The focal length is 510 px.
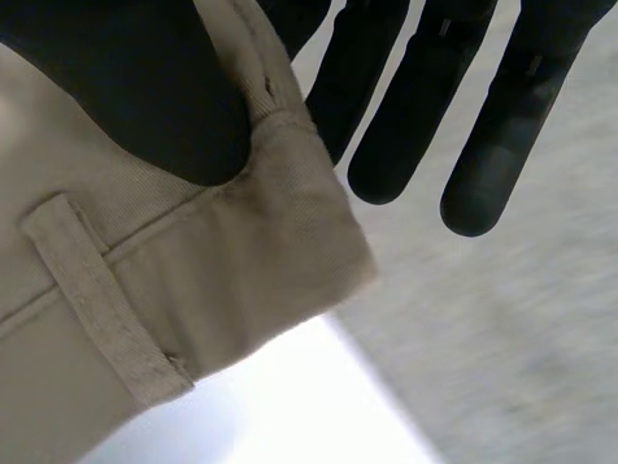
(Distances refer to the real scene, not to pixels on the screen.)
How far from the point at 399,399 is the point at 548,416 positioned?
0.513 feet

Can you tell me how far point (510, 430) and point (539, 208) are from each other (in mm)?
236

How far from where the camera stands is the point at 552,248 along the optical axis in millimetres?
508

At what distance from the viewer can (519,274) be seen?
0.52 meters

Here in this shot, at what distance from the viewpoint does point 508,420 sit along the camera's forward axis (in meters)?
0.54

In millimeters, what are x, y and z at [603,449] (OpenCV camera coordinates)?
(291, 215, 506)

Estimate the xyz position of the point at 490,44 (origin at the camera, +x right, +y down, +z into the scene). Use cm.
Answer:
(18.4, -19.0, 51.1)

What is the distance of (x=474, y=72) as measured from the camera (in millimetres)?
522

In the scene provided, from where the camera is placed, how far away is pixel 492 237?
531mm

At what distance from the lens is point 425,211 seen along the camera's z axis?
55.8 cm

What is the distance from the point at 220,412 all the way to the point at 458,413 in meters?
0.30

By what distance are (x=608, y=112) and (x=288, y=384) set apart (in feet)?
1.28

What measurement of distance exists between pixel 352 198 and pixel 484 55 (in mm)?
207

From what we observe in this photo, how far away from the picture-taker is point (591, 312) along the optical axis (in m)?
0.50

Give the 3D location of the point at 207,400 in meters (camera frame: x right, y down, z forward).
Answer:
(-0.074, 0.122, 0.374)

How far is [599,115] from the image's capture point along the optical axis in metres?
0.48

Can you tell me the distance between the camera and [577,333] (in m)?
0.51
